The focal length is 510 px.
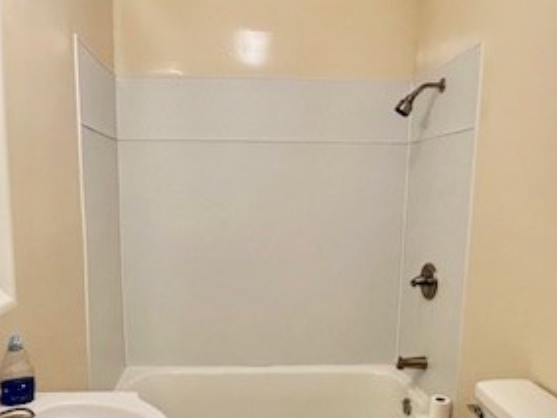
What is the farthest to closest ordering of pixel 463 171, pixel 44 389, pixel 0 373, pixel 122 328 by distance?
1. pixel 122 328
2. pixel 463 171
3. pixel 44 389
4. pixel 0 373

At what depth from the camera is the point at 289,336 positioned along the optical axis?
2.66 m

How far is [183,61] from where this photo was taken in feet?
8.29

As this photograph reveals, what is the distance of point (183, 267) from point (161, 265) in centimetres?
11

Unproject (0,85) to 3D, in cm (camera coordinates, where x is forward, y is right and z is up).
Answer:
(114, -62, 27)

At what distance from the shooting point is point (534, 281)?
1.56 m

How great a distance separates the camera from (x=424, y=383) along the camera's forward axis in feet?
7.59

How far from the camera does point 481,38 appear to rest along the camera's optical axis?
196cm

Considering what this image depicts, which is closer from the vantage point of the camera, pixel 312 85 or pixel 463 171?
pixel 463 171

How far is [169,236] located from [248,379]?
85cm

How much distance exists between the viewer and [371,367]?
104 inches

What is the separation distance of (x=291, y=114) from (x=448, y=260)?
103 cm

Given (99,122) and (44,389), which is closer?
(44,389)

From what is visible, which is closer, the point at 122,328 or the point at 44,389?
the point at 44,389

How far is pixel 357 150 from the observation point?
2.65m

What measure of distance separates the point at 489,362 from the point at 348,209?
109 centimetres

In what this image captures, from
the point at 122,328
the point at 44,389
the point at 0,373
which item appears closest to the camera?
the point at 0,373

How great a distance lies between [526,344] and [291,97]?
5.13ft

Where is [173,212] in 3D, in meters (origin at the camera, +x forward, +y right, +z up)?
(2.58, -0.54, -0.03)

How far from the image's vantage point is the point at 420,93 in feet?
8.20

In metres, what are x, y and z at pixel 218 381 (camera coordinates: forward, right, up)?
(2.58, -0.32, -0.91)

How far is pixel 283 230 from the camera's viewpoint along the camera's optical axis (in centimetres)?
263

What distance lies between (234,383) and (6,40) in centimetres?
192
